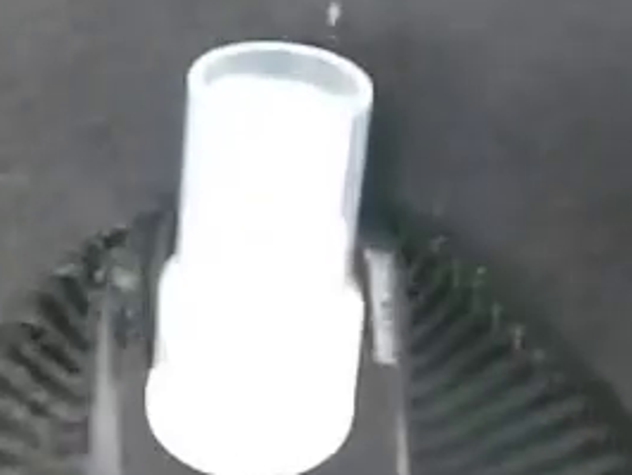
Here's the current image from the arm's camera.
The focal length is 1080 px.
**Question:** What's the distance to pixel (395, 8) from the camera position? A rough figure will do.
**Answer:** That's 11 centimetres.

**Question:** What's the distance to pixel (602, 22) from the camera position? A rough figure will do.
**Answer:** That's 11 centimetres.

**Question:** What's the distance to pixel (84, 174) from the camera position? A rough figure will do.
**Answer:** That's 12 centimetres.

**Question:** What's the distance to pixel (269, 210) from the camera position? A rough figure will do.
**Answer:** That's 10 centimetres.

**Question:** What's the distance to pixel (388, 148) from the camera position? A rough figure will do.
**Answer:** That's 12 centimetres.

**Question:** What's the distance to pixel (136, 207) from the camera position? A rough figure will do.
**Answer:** That's 12 centimetres.

